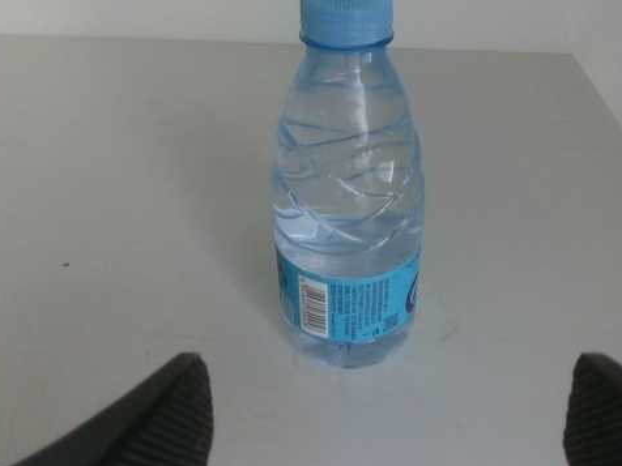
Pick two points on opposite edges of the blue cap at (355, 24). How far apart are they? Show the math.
Physical span: about 3.0 cm
Edges: (301, 24), (391, 24)
Span in pixels = 391 - 301 = 90 px
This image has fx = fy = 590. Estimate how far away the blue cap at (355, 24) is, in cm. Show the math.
Depth = focal length * physical span / span in pixels = 590 * 3.0 / 90 = 19.7 cm
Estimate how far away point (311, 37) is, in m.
0.199
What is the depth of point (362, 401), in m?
0.272
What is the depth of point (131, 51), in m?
0.570
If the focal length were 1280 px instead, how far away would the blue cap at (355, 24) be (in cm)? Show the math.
Depth = focal length * physical span / span in pixels = 1280 * 3.0 / 90 = 42.7 cm
